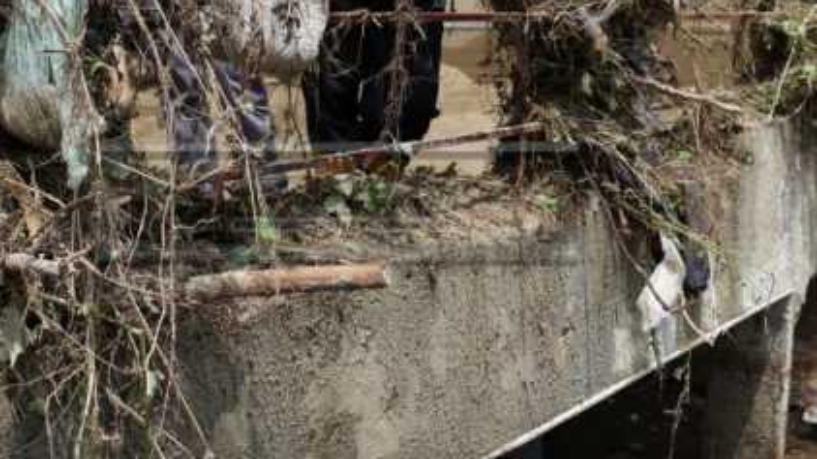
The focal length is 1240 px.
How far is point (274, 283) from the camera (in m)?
2.348
